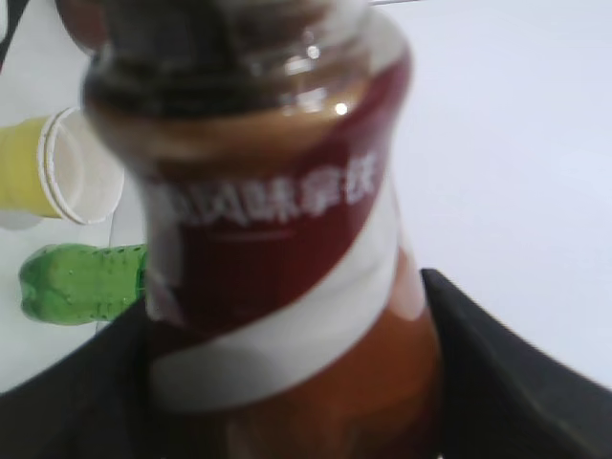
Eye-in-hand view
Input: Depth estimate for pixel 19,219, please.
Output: 34.1 centimeters
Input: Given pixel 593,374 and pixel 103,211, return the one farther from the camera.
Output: Pixel 593,374
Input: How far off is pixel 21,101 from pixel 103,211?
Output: 12.0 centimeters
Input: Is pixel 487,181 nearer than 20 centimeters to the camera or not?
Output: No
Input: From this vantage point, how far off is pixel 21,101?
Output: 34.3 centimeters
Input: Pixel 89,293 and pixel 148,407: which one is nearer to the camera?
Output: Pixel 148,407
